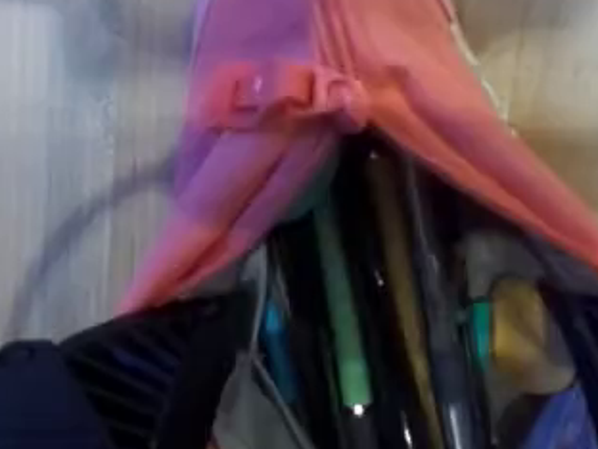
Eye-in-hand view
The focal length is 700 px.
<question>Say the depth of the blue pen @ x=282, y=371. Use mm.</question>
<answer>231</answer>
